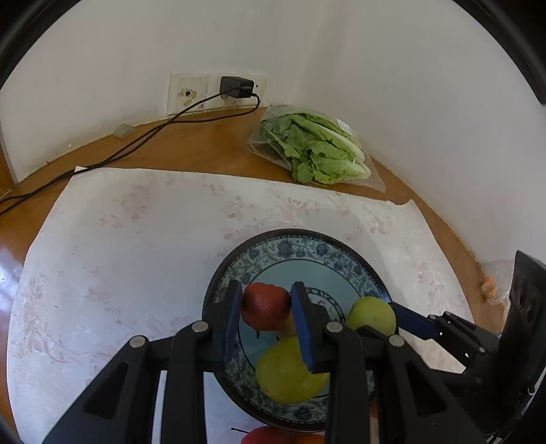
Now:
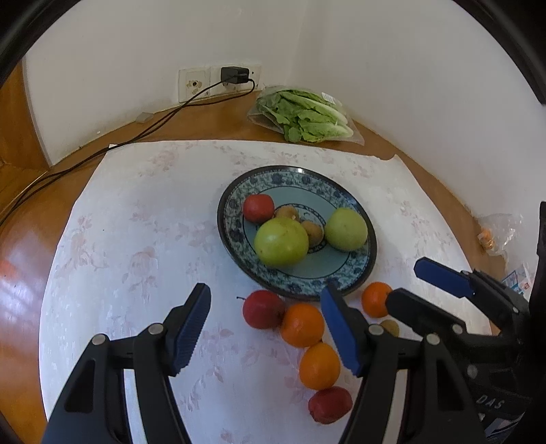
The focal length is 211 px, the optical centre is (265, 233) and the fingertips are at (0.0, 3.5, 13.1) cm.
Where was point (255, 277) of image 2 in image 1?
[254, 412]
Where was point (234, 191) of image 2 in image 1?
[226, 274]
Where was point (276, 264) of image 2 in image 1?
[286, 401]
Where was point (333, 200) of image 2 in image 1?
[353, 278]
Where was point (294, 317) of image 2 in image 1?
out of view
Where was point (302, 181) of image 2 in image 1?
[317, 251]
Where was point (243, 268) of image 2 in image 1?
[240, 403]
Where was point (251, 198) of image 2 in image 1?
[252, 289]
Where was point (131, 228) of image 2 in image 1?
[88, 313]
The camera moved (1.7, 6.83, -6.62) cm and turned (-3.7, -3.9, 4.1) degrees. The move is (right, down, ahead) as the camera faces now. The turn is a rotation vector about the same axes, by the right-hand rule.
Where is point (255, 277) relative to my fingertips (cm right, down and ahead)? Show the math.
Match in image 1: (254, 412)
Lens distortion: too large to triangulate
Estimated depth: about 16.4 cm
Right of the camera = (x - centre x) * depth / focal length = (255 - 265) * 16.4 / 211 = -0.8 cm
Down from the camera = (y - centre y) * depth / focal length = (277 - 233) * 16.4 / 211 = 3.4 cm
Offset = (right, down, depth) - fingertips = (-0.8, 3.4, 16.4) - (0.0, 3.5, 13.1) = (-0.8, -0.1, 3.3) cm
Is that point where the fingertips would close? no
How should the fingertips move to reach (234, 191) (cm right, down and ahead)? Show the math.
Match in image 1: (226, 274)
Lens distortion: small
With the camera's turn undone = (226, 274) rotated by (3.7, 3.9, -4.1) degrees = (243, 262)
Shift in y = 262 - 191 = 71 px
Pixels from centre = 262 - 233 = 29 px
Depth = (focal length * move down - pixels from centre * move ahead) / shift = (211 * 6.83 - 29 * (-6.62)) / 71 = (1441.13 - (-191.98)) / 71 = 1633.11 / 71 = 23.0 cm
Right of the camera: about -3.5 cm
Down from the camera: about -4.7 cm
Offset = (right, down, depth) - fingertips = (-3.5, -4.7, 23.0) - (0.0, 3.5, 13.1) = (-3.5, -8.2, 9.9) cm
Is that point where the fingertips would close? no
